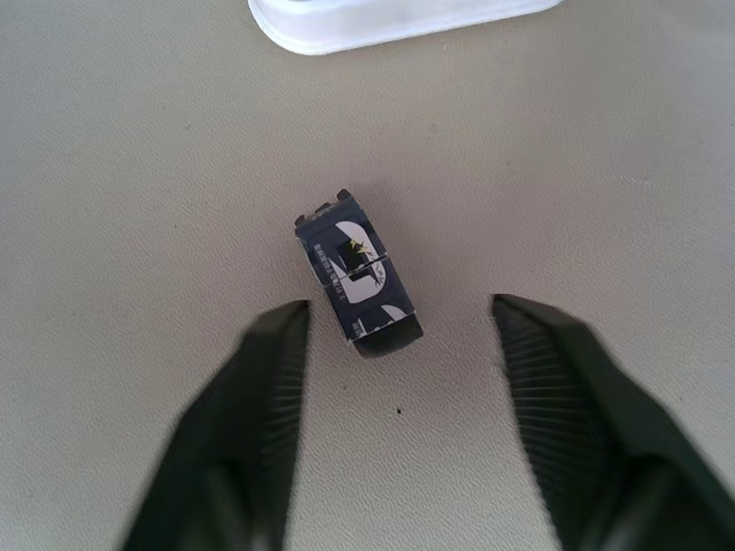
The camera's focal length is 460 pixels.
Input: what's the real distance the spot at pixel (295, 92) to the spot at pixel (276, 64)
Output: ~0.4 in
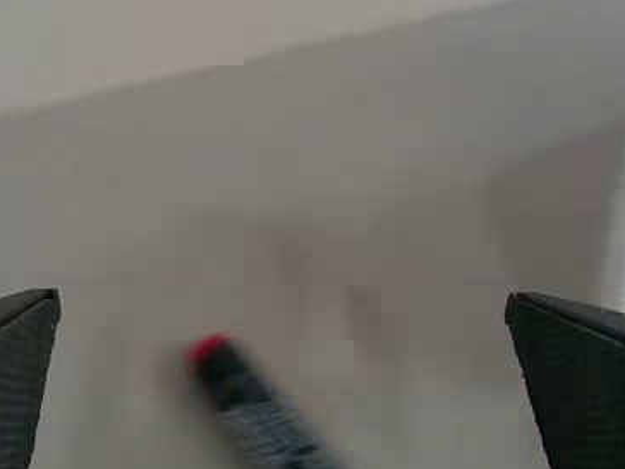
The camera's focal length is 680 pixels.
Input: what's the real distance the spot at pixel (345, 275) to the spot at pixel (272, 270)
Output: ~1.0 in
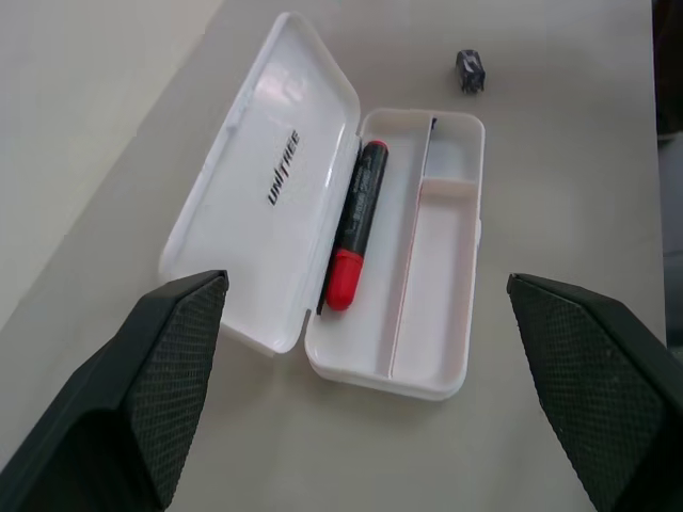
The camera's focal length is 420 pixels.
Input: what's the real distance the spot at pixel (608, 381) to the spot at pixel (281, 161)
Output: ~7.8 in
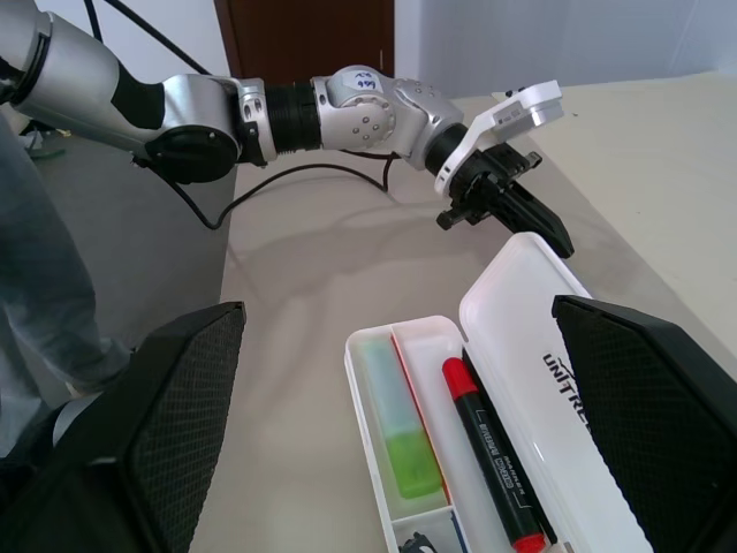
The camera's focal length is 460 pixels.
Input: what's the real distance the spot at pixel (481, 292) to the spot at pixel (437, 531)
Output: ~6.6 in
